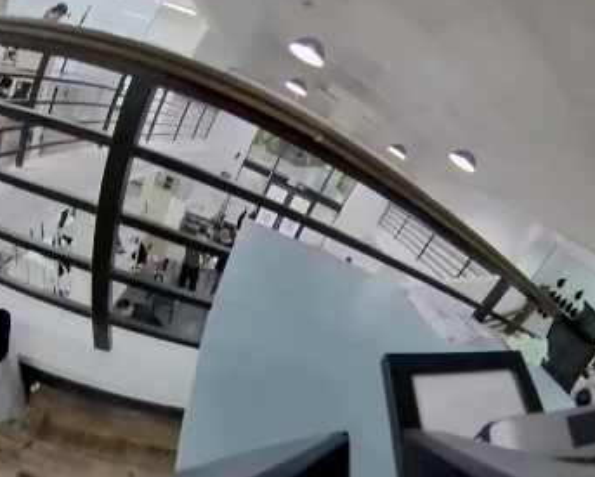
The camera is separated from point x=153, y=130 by 3.86 metres.
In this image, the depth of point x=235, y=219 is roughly 6.62 metres.
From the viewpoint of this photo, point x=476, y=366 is 0.13 metres away.
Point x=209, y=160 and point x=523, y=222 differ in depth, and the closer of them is point x=523, y=222.
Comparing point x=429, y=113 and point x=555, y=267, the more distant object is point x=429, y=113.
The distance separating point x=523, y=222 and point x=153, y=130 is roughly 6.19 metres.
